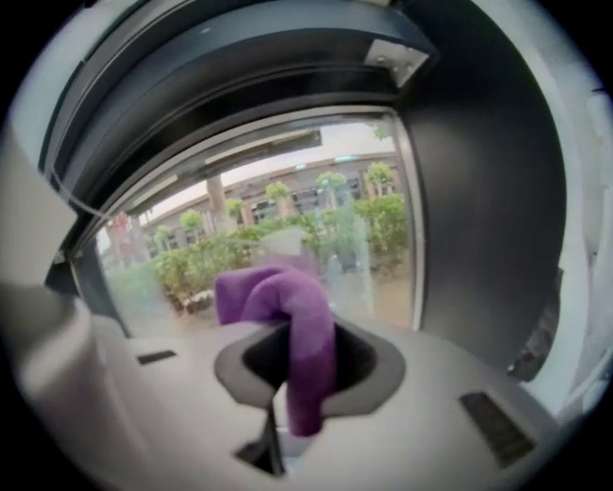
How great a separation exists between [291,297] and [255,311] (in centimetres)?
3.1

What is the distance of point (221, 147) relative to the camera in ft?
0.347

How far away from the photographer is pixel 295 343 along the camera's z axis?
0.252 ft

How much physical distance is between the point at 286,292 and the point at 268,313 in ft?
0.069

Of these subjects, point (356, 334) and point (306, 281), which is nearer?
point (356, 334)

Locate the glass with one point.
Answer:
[288,231]

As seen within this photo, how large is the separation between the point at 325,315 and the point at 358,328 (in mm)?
21

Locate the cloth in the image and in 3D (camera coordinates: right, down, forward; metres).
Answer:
(292,327), at (-0.010, 0.052, 0.081)

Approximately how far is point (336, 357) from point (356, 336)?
27 mm

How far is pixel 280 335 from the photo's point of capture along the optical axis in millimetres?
76

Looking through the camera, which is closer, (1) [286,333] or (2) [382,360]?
(2) [382,360]

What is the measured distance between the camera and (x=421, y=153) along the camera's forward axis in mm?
83

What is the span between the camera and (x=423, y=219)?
0.333ft

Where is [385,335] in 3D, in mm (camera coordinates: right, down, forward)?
(39, 47, 62)

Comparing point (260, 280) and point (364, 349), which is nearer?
point (364, 349)

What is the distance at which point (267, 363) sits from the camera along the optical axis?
0.215 feet

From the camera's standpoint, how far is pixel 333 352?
0.248 feet

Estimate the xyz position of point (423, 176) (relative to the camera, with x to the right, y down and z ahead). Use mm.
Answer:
(89, -51, 89)

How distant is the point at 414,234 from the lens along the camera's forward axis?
115mm
